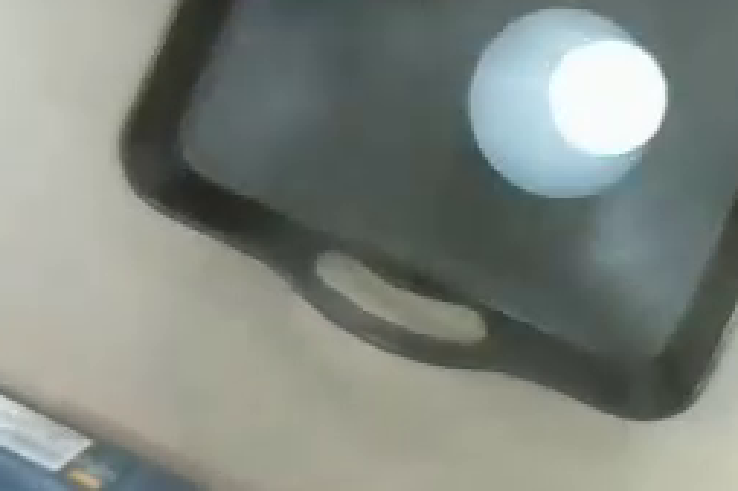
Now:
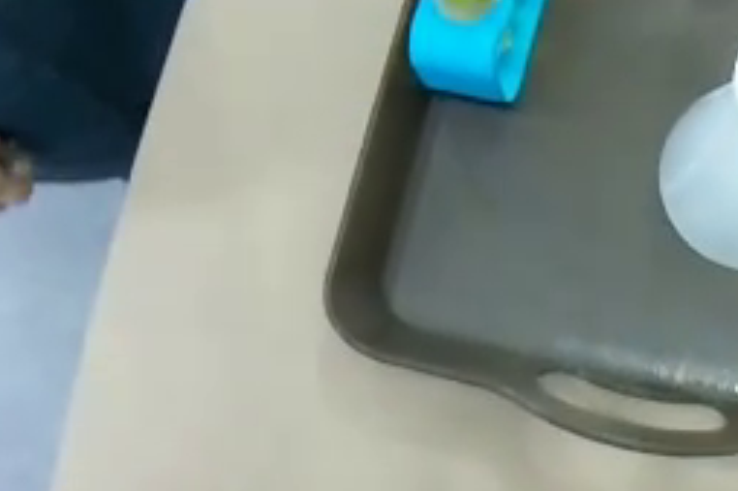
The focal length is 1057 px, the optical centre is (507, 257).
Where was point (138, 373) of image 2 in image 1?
out of view
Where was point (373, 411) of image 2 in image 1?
[154, 252]
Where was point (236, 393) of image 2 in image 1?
[26, 211]
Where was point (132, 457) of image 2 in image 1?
out of view
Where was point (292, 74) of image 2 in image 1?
out of view
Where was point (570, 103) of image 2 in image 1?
out of view
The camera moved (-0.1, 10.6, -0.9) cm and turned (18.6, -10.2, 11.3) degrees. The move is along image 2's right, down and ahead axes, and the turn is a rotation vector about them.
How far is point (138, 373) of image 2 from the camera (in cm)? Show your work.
Match in image 1: out of view, so can't triangulate
Estimated depth ~ 49.8 cm
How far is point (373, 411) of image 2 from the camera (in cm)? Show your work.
Match in image 1: (154, 252)
Lens distortion: too large to triangulate
Estimated depth ~ 48.0 cm
